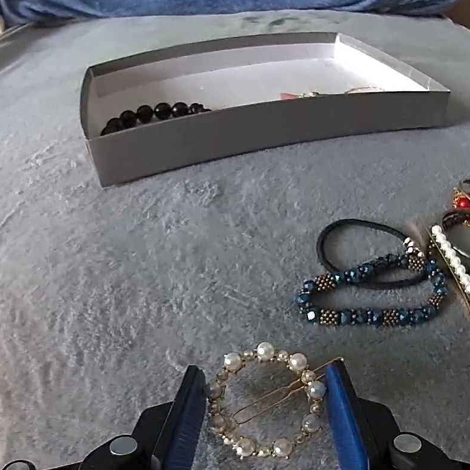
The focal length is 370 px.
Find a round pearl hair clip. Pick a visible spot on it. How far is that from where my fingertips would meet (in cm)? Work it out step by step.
Where the fingertips would meet: pixel (266, 381), depth ≈ 13.1 cm
Round pearl hair clip: pixel (225, 425), depth ≈ 11.9 cm
Ahead = object depth - fingertip depth = 11.9 - 13.1 = -1.2 cm
Right of the fingertips ≈ -1.4 cm
Down from the fingertips ≈ 1.3 cm
Straight-line distance = √(ahead² + right² + down²) = √((-1.2)² + (-1.4)² + 1.3²) = 2.3 cm
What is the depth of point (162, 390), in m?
0.132
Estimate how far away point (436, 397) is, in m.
0.131
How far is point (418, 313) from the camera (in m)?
0.153
